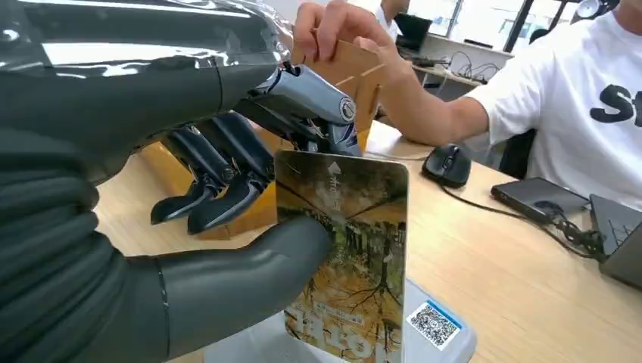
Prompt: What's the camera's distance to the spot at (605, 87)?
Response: approx. 52.9 centimeters

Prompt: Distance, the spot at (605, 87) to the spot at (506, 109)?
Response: approx. 14.8 centimeters

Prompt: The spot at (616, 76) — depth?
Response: approx. 52.3 centimeters

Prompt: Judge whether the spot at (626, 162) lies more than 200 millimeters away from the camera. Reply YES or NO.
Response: YES

